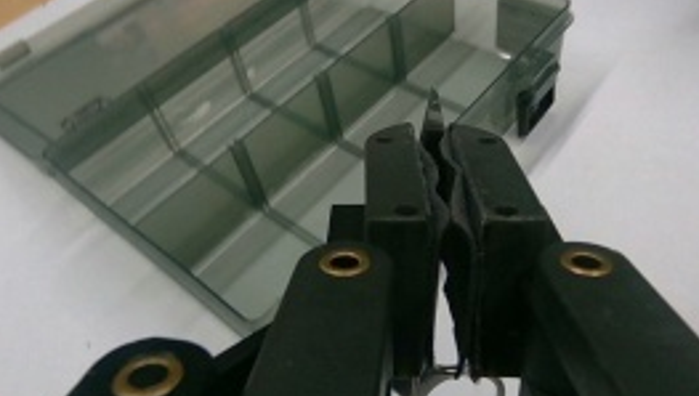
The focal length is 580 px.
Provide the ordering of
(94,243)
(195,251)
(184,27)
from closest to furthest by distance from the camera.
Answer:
1. (195,251)
2. (94,243)
3. (184,27)

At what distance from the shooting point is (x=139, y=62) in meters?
0.337

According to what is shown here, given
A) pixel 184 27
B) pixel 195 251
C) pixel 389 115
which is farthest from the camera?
pixel 184 27

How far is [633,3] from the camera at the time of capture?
0.308 meters

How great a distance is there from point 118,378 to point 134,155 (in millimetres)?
228

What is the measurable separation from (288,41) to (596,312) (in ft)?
0.895

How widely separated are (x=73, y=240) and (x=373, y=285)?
0.228m

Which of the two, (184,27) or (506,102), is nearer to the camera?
(506,102)

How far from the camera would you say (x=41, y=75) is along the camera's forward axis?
0.340 metres

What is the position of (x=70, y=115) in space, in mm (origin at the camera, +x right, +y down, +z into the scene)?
(-145, -43, 311)

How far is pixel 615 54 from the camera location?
284 mm

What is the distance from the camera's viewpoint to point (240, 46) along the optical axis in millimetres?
292

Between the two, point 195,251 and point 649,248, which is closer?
point 649,248

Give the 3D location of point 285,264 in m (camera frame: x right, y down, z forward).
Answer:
(-0.025, 0.027, 0.233)

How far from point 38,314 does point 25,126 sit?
11.1 cm

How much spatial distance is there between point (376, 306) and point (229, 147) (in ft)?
0.549

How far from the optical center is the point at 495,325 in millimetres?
83

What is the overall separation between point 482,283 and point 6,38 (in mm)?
395

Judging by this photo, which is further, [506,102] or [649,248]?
[506,102]

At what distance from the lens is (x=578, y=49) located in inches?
11.45

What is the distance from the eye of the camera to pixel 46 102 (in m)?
0.323

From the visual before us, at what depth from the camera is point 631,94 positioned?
26.4 cm

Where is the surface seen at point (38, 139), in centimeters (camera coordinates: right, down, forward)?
(-14.9, -2.8, 28.7)
